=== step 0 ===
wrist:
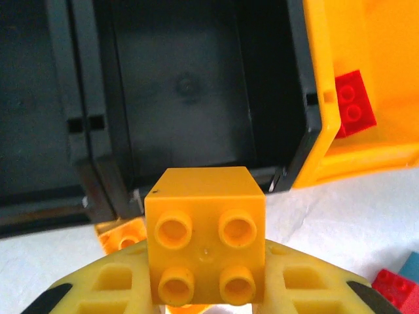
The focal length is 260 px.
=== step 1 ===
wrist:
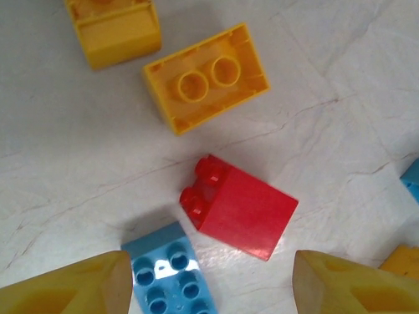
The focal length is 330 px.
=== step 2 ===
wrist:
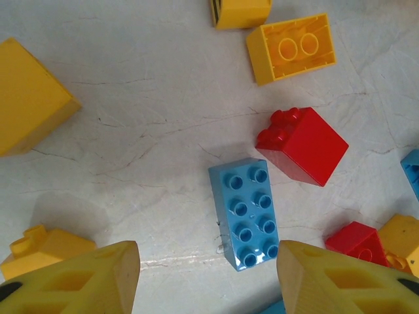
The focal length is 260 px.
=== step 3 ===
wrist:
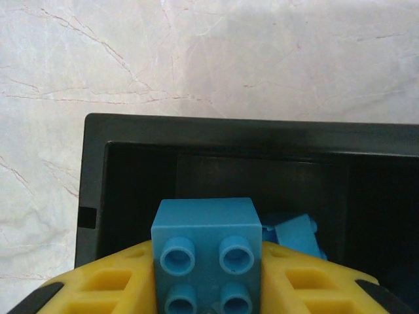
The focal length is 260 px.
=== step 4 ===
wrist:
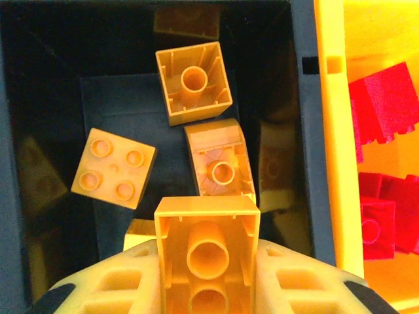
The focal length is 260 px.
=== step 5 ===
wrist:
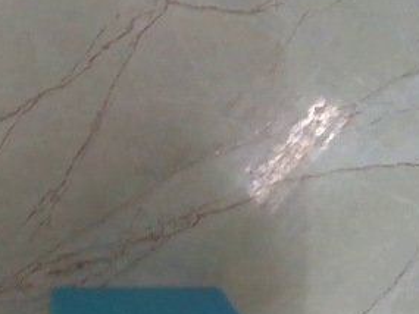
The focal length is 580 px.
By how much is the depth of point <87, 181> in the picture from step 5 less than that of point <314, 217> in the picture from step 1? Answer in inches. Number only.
3.7

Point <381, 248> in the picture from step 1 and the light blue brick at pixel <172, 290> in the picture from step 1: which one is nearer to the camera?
light blue brick at pixel <172, 290> in the picture from step 1

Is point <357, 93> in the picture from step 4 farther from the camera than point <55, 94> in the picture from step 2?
yes

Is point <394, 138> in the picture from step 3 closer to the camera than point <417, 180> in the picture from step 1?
yes

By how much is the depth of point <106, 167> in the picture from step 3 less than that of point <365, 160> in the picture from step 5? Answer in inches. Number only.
1.1

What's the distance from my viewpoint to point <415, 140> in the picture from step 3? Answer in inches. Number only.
2.6

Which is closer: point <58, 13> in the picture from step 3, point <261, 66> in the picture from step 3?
point <261, 66> in the picture from step 3

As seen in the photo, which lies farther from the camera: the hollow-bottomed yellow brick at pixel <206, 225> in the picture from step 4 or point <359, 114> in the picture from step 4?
point <359, 114> in the picture from step 4

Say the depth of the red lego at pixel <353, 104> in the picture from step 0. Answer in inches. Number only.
8.1

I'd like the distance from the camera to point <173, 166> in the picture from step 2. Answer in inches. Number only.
6.2

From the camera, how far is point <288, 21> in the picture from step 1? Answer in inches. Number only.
6.6

